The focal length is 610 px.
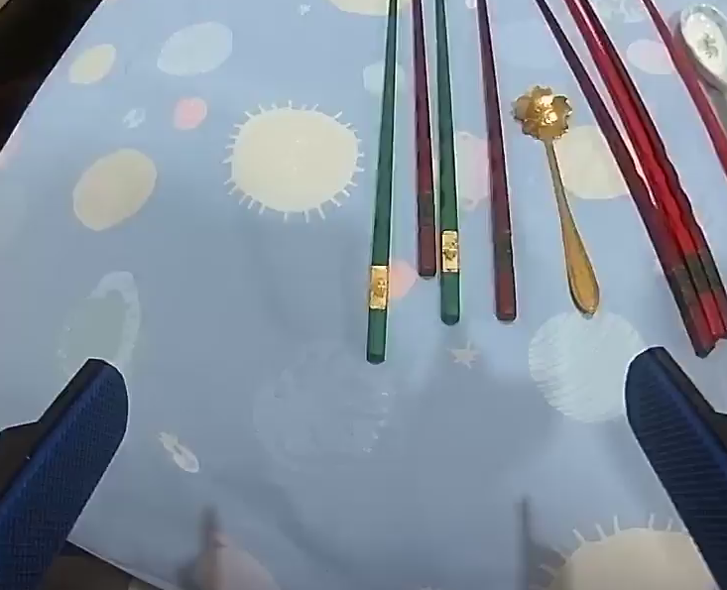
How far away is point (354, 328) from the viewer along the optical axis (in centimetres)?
24.2

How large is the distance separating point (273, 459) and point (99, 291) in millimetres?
111

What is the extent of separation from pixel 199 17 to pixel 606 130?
251 millimetres

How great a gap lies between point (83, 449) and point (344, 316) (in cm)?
15.5

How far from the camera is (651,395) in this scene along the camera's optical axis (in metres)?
0.10

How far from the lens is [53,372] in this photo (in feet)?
0.79

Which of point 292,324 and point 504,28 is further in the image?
point 504,28

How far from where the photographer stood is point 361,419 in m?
0.23

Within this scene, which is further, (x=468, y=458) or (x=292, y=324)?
(x=292, y=324)

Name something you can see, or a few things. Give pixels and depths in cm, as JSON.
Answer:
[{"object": "dark red chopsticks", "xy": [654, 171], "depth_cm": 26.2}, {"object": "white ceramic soup spoon", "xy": [723, 61], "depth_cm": 29.2}, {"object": "gold flower-shaped metal spoon", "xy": [559, 190], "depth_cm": 26.5}, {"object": "green chopsticks", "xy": [383, 171], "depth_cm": 27.5}]

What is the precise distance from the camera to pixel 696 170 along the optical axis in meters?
0.26

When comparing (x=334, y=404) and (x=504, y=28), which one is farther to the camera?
(x=504, y=28)

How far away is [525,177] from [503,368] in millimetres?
93

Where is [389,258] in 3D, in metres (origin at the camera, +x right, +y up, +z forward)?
(0.011, 0.015, 0.254)

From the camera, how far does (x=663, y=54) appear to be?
299mm

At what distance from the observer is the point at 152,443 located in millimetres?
225

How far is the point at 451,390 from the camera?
22.7cm

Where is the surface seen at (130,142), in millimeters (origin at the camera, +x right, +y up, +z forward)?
(-123, 77, 297)
